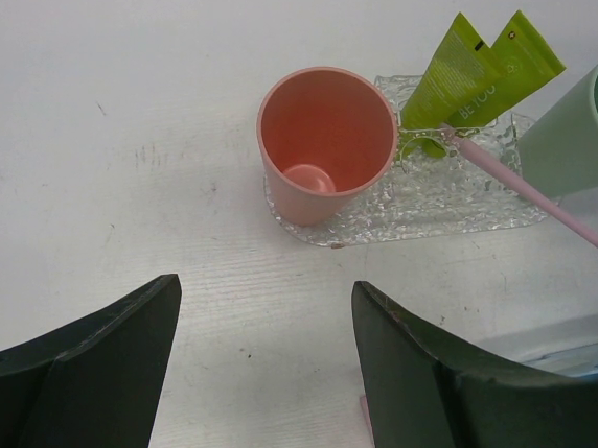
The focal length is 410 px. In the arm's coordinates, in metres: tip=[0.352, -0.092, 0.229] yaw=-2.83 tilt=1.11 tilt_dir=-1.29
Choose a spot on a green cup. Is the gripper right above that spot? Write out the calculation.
Green cup: pixel (567, 149)
Spot straight below the gripper: (259, 315)
Error right in the image ≈ 0.223 m
Error up in the image ≈ 0.117 m
Image right, in the arm's axes = (cos(yaw), sin(yaw)) = (cos(-2.83), sin(-2.83)) = (-0.952, -0.307)
Image up, in the arm's axes = (-sin(yaw), cos(yaw)) = (0.307, -0.952)
Move = error right × image right + error up × image up = 0.223 × (-0.952, -0.307) + 0.117 × (0.307, -0.952) = (-0.176, -0.180) m
Target = tip + move = (0.352, -0.092) + (-0.176, -0.180) = (0.176, -0.272) m
Length of the move = √((-0.176)² + (-0.180)²) = 0.252 m
Lined up (within 0.02 m)? 0.252 ≥ 0.02, so no
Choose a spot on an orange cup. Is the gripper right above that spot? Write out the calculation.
Orange cup: pixel (327, 131)
Spot straight below the gripper: (259, 315)
Error right in the image ≈ 0.050 m
Error up in the image ≈ 0.140 m
Image right, in the arm's axes = (cos(yaw), sin(yaw)) = (cos(-2.83), sin(-2.83)) = (-0.952, -0.307)
Image up, in the arm's axes = (-sin(yaw), cos(yaw)) = (0.307, -0.952)
Move = error right × image right + error up × image up = 0.050 × (-0.952, -0.307) + 0.140 × (0.307, -0.952) = (-0.005, -0.149) m
Target = tip + move = (0.352, -0.092) + (-0.005, -0.149) = (0.347, -0.241) m
Length of the move = √((-0.005)² + (-0.149)²) = 0.149 m
Lined up (within 0.02 m)? 0.149 ≥ 0.02, so no
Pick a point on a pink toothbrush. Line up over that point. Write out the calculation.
Pink toothbrush: pixel (474, 152)
Spot straight below the gripper: (259, 315)
Error right in the image ≈ 0.164 m
Error up in the image ≈ 0.122 m
Image right, in the arm's axes = (cos(yaw), sin(yaw)) = (cos(-2.83), sin(-2.83)) = (-0.952, -0.307)
Image up, in the arm's axes = (-sin(yaw), cos(yaw)) = (0.307, -0.952)
Move = error right × image right + error up × image up = 0.164 × (-0.952, -0.307) + 0.122 × (0.307, -0.952) = (-0.119, -0.166) m
Target = tip + move = (0.352, -0.092) + (-0.119, -0.166) = (0.233, -0.258) m
Length of the move = √((-0.119)² + (-0.166)²) = 0.204 m
Lined up to begin with (within 0.02 m)? 0.204 ≥ 0.02, so no
